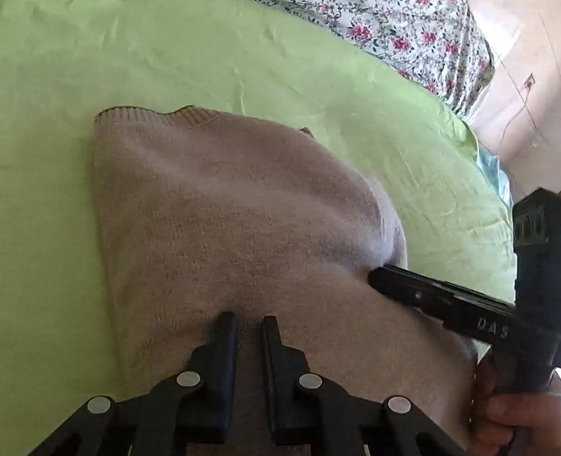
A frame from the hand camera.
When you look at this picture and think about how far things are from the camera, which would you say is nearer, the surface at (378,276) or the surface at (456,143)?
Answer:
The surface at (378,276).
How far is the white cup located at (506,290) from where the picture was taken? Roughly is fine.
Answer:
White cup not found.
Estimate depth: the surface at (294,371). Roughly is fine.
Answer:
~0.08m.
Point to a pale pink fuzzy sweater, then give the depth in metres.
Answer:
(228,215), 0.14m
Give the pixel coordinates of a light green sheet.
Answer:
(15,168)
